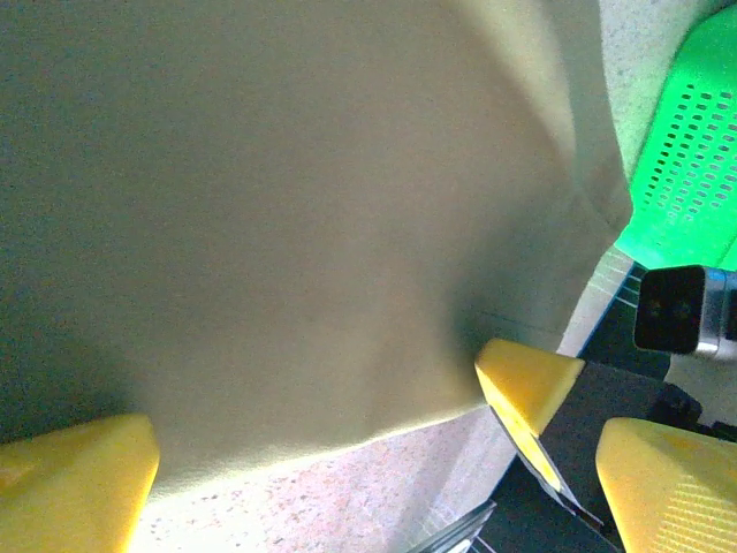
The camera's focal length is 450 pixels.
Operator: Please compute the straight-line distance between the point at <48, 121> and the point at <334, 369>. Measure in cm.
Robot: 12
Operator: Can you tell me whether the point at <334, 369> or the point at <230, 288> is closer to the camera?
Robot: point at <230, 288>
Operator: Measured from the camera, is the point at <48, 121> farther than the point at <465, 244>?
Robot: No
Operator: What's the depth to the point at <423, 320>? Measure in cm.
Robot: 19
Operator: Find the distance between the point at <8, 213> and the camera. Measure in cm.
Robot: 9
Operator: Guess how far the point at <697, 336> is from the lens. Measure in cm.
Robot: 19
